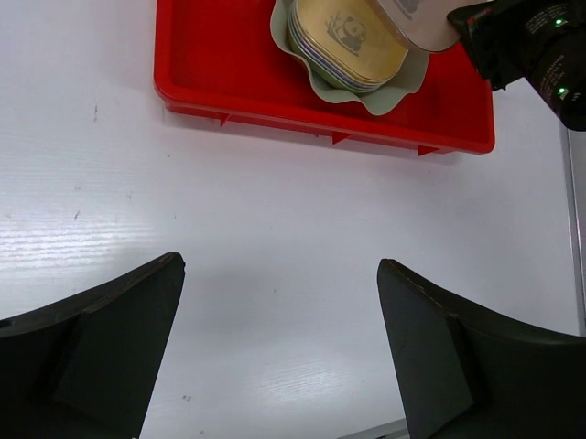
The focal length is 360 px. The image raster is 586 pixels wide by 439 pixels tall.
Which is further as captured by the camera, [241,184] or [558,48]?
[241,184]

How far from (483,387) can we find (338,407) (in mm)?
422

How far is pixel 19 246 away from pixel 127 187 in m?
0.10

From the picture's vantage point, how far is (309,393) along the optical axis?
42.4cm

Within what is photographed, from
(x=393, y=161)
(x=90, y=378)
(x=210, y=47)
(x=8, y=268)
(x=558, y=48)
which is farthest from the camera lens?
(x=393, y=161)

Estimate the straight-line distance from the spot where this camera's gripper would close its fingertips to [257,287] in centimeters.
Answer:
26.6

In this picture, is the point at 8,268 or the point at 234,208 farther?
the point at 234,208

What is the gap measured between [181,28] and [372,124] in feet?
0.77

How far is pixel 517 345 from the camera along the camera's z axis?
57 millimetres

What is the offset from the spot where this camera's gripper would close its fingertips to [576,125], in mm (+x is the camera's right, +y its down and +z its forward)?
(212, -87, 109)

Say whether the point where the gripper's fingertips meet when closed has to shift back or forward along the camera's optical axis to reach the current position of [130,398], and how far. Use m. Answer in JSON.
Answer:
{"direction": "back", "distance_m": 0.045}

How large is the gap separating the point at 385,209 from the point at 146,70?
1.101ft

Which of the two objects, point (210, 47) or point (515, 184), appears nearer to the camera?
point (210, 47)

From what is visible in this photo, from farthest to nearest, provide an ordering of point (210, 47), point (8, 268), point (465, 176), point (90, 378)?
point (465, 176)
point (210, 47)
point (8, 268)
point (90, 378)

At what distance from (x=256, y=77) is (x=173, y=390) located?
35.7cm

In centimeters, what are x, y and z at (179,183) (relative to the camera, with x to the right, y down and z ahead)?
(-12.0, -4.2, 38.0)

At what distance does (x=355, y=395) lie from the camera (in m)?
0.45

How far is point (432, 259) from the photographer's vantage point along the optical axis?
1.712 ft

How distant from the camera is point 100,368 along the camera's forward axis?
8.8cm

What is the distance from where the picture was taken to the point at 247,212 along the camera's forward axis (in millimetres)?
410

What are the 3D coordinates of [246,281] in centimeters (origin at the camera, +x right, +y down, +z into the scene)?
(-5.2, 6.5, 40.3)

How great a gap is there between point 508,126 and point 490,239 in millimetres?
208

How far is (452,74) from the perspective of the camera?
535 millimetres

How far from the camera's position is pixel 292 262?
0.43 meters

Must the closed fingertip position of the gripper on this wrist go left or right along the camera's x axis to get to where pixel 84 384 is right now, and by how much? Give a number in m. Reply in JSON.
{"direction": "left", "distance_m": 0.042}

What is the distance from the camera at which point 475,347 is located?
0.07 m

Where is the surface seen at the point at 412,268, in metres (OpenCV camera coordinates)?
(0.168, 0.064, 0.505)
